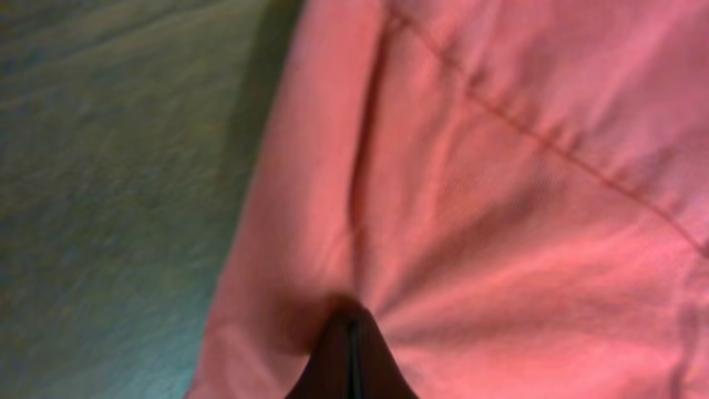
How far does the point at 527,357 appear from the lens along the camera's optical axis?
0.103 metres

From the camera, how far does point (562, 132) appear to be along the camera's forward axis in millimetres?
95

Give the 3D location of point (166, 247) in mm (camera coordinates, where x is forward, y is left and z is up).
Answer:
(98, 52, -13)

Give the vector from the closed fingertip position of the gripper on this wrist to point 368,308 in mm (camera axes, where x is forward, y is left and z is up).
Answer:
(3, -4, 4)

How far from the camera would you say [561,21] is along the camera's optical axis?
91 mm

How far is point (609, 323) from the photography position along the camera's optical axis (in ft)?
0.337

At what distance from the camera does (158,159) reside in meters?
0.095

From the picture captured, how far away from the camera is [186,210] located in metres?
0.097

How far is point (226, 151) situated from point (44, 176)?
48mm

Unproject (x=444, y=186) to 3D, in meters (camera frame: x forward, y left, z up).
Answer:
(0.096, -0.024, 0.004)

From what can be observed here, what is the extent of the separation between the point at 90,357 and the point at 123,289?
2.2cm

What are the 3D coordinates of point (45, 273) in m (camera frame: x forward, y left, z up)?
(0.097, 0.084, -0.020)

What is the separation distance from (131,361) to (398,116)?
0.331ft

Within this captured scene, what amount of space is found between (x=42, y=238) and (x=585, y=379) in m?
0.158

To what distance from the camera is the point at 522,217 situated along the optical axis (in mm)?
97

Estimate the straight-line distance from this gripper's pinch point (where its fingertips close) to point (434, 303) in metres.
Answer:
0.024

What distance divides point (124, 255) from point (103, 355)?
3.0 cm

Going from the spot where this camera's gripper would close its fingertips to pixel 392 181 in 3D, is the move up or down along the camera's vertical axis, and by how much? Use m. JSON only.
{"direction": "up", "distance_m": 0.039}

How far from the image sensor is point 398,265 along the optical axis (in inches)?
3.82

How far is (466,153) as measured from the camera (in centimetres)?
9.5

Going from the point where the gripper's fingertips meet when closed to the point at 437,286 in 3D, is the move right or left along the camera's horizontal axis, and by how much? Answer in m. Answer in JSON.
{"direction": "right", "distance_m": 0.023}
